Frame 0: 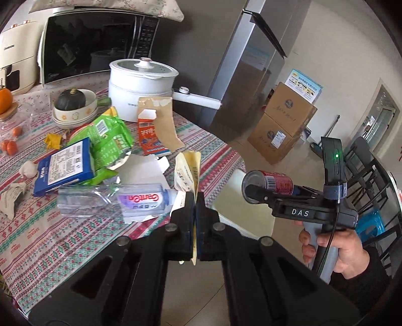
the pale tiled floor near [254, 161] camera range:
113.0 centimeters
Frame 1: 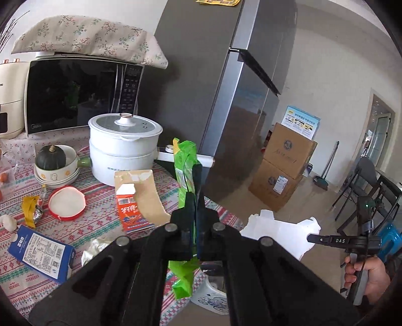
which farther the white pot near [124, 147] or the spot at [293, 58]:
the spot at [293, 58]
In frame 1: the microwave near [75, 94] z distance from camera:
36.9 centimeters
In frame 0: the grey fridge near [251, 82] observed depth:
73.2 centimeters
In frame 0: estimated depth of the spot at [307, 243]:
14.4 centimeters
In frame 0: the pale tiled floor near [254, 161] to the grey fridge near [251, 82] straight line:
60.5 centimeters
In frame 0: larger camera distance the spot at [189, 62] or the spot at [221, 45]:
the spot at [189, 62]
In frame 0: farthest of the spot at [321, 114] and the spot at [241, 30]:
the spot at [321, 114]
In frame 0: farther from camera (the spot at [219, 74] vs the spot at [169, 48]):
the spot at [169, 48]
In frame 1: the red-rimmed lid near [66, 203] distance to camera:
28.4 centimeters
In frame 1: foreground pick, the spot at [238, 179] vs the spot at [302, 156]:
the spot at [302, 156]
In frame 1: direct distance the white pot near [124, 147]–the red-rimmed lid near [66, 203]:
22.5 centimeters
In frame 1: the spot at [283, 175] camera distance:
99.2 centimeters
